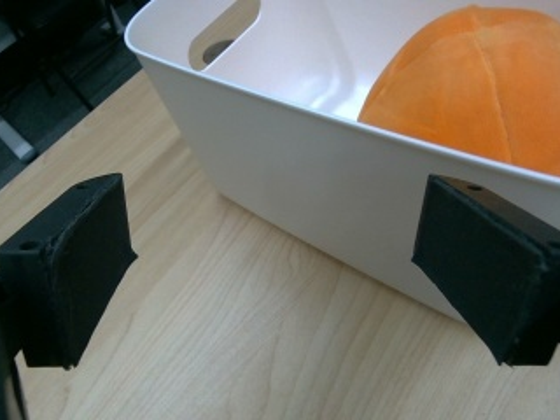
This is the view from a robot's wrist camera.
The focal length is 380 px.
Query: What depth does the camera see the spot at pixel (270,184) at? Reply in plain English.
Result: Looking through the camera, the spot at pixel (270,184) is about 22.5 centimetres away.
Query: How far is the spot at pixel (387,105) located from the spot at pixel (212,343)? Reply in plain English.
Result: The spot at pixel (387,105) and the spot at pixel (212,343) are 18.4 centimetres apart.
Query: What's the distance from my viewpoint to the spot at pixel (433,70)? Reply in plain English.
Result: The spot at pixel (433,70) has a depth from the camera of 15.5 centimetres.
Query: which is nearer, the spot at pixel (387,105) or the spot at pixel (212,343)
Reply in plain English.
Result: Of the spot at pixel (387,105) and the spot at pixel (212,343), the lower depth value goes to the spot at pixel (387,105).
